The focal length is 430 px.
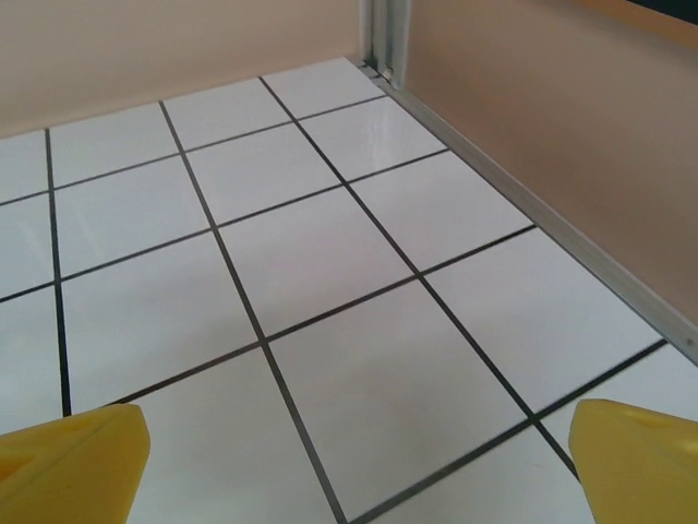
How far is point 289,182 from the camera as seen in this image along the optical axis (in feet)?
1.062

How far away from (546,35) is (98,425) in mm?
360

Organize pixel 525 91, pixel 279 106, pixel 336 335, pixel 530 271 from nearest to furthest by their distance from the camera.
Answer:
1. pixel 336 335
2. pixel 530 271
3. pixel 525 91
4. pixel 279 106

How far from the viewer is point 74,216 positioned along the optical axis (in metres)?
0.303

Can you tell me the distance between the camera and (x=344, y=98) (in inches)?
15.93

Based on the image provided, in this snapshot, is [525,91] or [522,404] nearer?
[522,404]

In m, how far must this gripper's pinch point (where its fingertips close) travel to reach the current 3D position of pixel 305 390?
0.127

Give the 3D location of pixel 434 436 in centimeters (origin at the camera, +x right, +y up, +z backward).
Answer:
(4.0, -7.8, -19.9)

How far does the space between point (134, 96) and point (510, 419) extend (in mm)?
433

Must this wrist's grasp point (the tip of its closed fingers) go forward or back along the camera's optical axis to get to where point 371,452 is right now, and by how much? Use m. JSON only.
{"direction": "forward", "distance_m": 0.101}

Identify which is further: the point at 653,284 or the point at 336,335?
the point at 653,284

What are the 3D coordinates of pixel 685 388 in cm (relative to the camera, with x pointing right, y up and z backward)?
(16.7, -6.0, -21.1)

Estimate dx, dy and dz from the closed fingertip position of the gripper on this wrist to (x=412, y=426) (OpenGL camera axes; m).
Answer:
(0.028, -0.041, -0.109)

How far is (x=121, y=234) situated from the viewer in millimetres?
291

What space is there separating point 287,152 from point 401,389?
0.716 ft

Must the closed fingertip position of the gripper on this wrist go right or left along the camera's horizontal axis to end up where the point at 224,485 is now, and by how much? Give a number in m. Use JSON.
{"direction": "left", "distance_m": 0.056}

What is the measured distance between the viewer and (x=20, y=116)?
39.1 centimetres

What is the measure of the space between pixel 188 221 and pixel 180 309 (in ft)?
0.251

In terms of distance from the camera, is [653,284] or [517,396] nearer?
[517,396]

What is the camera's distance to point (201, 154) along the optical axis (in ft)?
1.150

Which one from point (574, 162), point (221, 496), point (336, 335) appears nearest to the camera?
point (221, 496)

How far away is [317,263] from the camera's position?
270 mm

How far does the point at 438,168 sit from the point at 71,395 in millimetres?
277

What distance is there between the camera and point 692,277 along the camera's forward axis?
269mm

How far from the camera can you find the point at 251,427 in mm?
203

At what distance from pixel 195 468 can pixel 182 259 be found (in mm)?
132

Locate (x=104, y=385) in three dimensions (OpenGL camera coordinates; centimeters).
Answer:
(-12.5, -6.1, -21.8)
